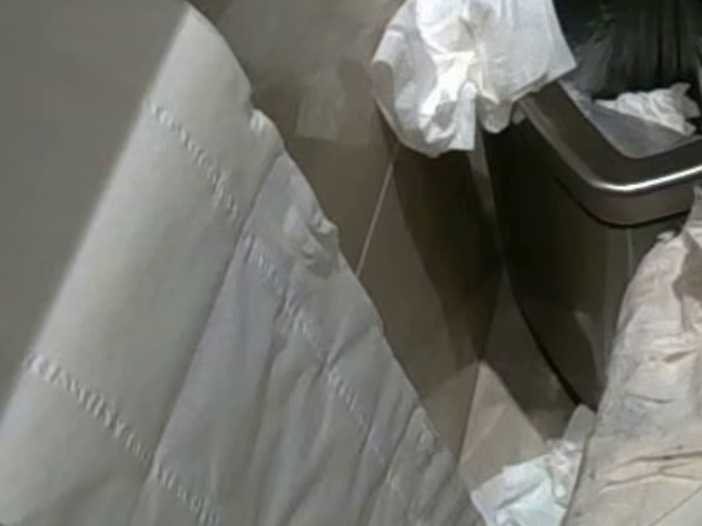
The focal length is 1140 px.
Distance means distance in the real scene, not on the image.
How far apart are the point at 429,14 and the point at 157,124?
0.442m

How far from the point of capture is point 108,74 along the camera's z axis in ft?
0.658

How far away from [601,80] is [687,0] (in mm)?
91

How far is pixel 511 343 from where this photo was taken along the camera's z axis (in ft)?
2.652

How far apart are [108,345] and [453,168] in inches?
22.24

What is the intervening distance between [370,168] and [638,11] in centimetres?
23.4

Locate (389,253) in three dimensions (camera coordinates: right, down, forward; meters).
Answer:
(0.023, -0.005, 0.625)

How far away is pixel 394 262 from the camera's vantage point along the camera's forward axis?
632 millimetres

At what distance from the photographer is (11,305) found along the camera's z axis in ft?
0.591

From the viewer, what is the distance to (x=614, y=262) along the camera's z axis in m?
0.595

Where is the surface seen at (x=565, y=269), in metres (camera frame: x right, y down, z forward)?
(0.121, 0.003, 0.628)

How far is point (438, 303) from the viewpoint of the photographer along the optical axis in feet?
2.349

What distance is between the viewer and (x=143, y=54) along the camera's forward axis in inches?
8.02

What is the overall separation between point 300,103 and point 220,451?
0.967 ft

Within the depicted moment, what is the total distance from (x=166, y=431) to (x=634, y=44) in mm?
588

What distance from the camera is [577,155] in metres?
0.567

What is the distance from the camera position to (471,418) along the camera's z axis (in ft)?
2.588

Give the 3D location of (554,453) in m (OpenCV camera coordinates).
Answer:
(0.139, 0.130, 0.754)
